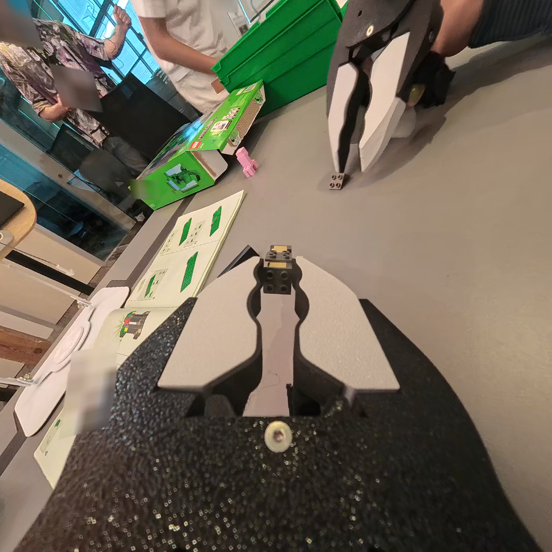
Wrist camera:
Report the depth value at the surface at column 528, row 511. 8.2 centimetres
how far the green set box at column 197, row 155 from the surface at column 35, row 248 360.9 centimetres
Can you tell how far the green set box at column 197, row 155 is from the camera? 42.0 centimetres
